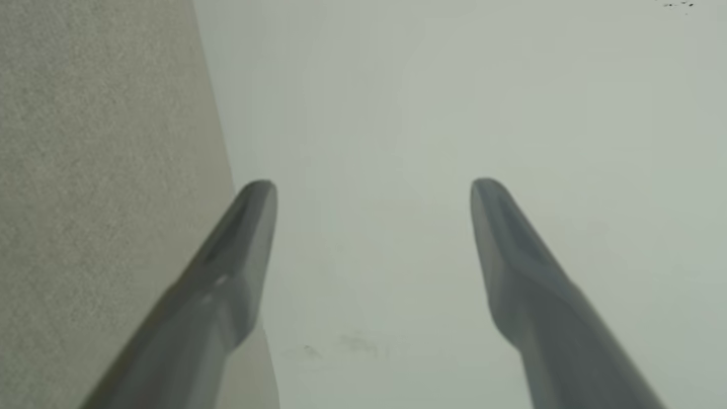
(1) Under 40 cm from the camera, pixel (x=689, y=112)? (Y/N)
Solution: N.
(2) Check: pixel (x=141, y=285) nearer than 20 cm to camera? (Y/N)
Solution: N.
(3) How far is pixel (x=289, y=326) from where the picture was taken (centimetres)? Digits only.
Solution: 91.6
